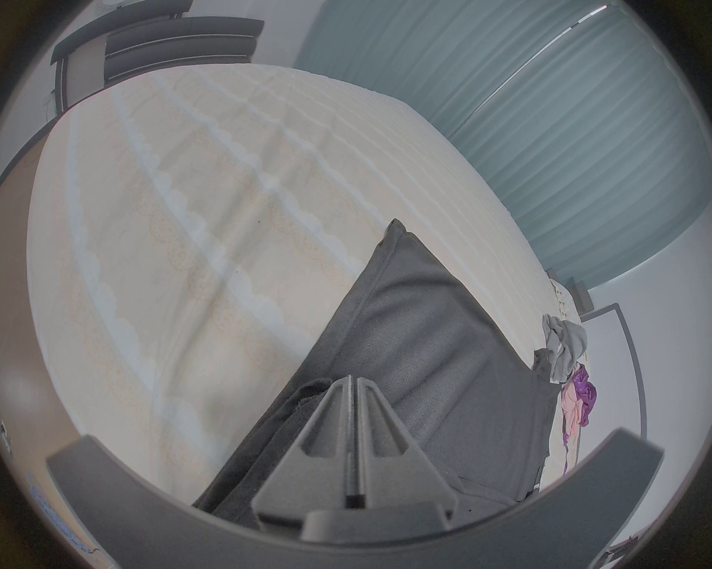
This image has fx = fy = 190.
Q1. Report the depth value at the point at [488, 394]. Measure in mm. Roughly is fine.
A1. 173 mm

Q2. How much extra distance from the camera does the point at [461, 194] have compared with the point at [212, 242] in mm? Roughly is fine.
A2. 307 mm

Q3. Could you estimate how far the point at [338, 179] is from the camera in mm? Roughly is fine.
A3. 195 mm

Q4. How far is it from the point at [483, 200] over to the point at [338, 179] in mm? Roughly is fine.
A4. 609 mm

